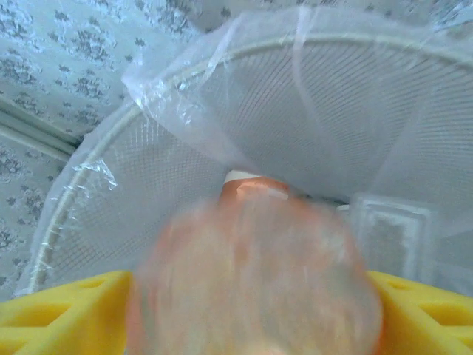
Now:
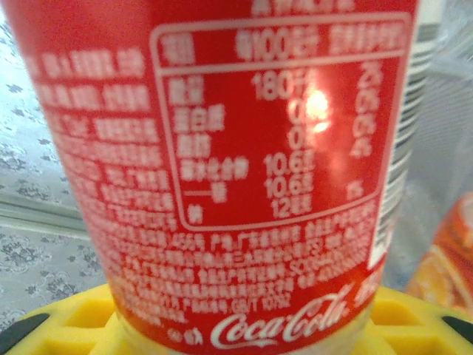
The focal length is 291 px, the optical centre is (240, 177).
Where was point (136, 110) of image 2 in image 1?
moved
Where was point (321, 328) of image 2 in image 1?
moved
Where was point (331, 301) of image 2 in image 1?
moved
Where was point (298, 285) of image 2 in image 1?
moved
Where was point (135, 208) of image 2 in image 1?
moved
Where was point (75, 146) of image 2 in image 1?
moved
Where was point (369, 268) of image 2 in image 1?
moved
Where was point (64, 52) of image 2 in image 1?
moved
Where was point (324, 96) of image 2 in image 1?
out of view
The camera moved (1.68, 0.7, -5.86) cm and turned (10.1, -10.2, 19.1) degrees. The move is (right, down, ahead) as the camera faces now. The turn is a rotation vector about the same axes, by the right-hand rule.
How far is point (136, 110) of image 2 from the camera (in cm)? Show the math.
Match in image 1: it moved, so can't triangulate
Depth ≈ 3.8 cm
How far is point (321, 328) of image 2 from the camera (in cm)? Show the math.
Match in image 1: it moved, so can't triangulate
Depth ≈ 5.2 cm
